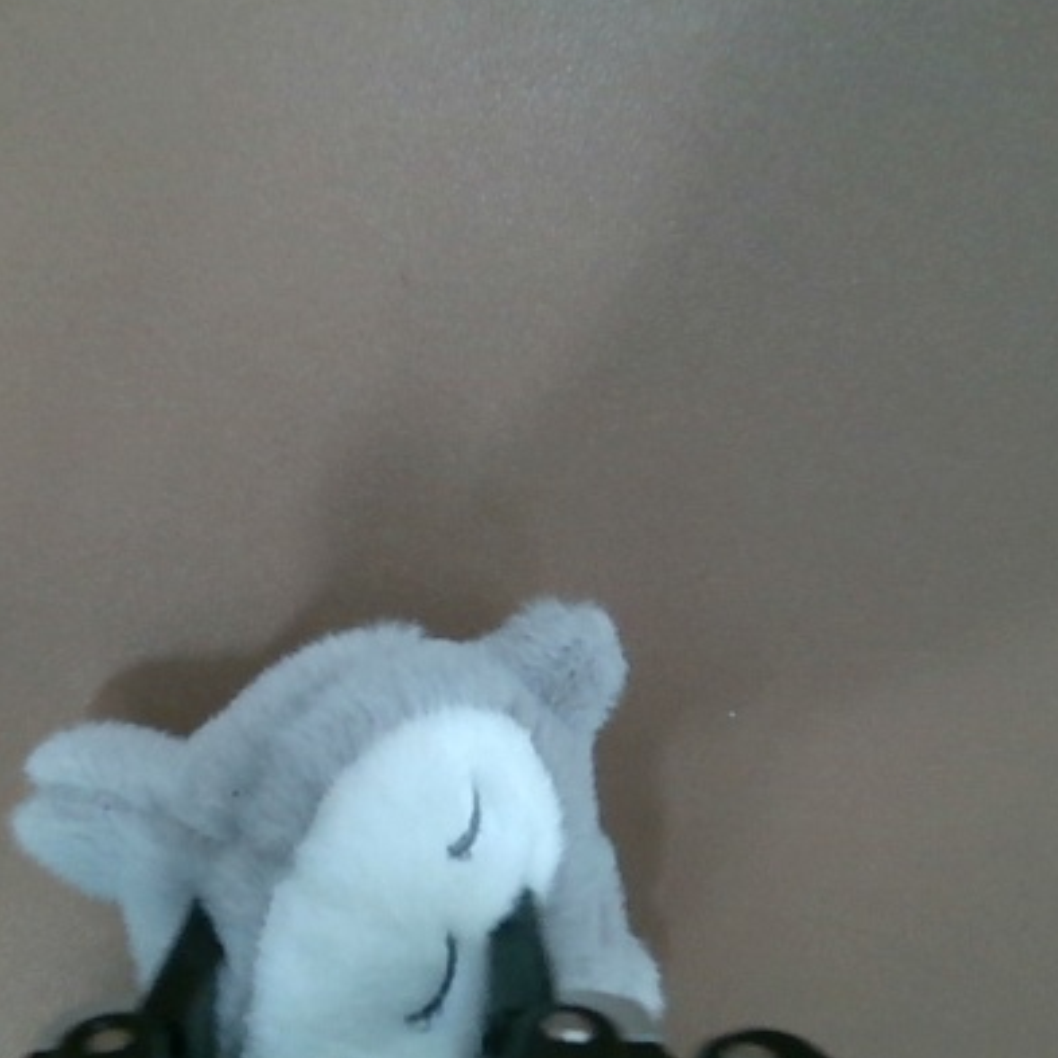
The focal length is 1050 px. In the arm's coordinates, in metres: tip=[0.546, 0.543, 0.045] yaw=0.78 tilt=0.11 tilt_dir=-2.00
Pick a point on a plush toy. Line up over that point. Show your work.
Plush toy: at (372, 857)
Going straight down, the gripper lands at: (362, 943)
Offset right in the image ≈ 0.006 m
Offset up in the image ≈ 0.026 m
Image right, in the arm's axes = (cos(yaw), sin(yaw)) = (cos(0.78), sin(0.78)) = (0.711, 0.703)
Image up, in the arm's axes = (-sin(yaw), cos(yaw)) = (-0.703, 0.711)
Move = offset right × image right + offset up × image up = 0.006 × (0.711, 0.703) + 0.026 × (-0.703, 0.711) = (-0.014, 0.023) m
New position = tip + move = (0.546, 0.543) + (-0.014, 0.023) = (0.532, 0.566) m
Length of the move = √((-0.014)² + 0.023²) = 0.027 m
Lined up already (within 0.02 m)? 0.027 ≥ 0.02, so no
